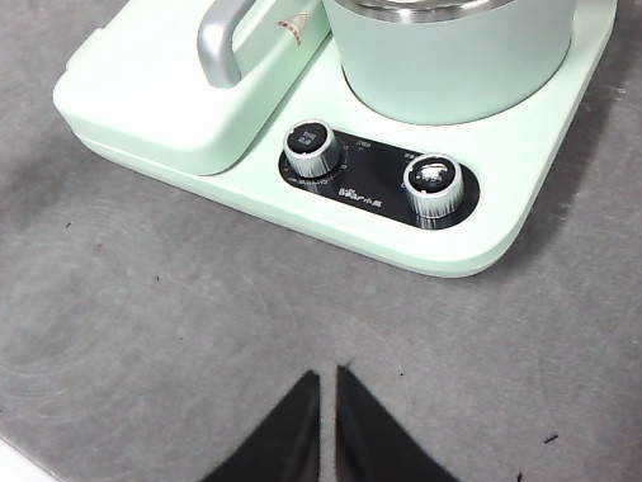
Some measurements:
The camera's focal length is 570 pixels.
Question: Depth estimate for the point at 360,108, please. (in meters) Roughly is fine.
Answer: 0.39 m

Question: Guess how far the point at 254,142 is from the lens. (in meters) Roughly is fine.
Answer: 0.40 m

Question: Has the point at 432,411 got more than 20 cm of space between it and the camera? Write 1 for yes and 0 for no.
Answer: 1

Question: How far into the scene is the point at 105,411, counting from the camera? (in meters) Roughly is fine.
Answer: 0.38 m

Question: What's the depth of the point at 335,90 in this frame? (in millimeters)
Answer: 405 mm

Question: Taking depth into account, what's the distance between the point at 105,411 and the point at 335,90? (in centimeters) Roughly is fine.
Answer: 27 cm

